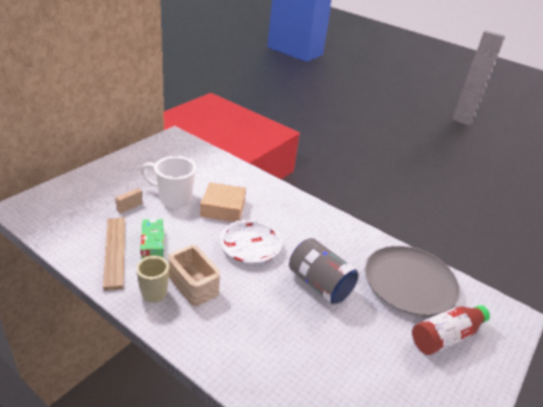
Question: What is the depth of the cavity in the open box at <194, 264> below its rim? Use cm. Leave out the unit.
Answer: 4.1

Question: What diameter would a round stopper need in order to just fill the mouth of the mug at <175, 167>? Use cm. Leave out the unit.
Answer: 7.6

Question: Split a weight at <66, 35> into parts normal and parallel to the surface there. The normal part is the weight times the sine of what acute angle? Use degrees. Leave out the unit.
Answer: 0

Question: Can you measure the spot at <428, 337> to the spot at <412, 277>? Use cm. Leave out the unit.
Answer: 17.4

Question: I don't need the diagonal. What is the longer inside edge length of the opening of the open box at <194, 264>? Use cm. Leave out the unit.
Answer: 7.6

